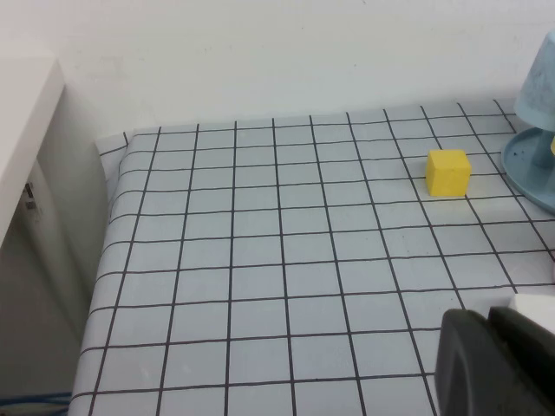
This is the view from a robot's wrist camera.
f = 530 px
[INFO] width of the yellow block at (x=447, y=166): 48 mm
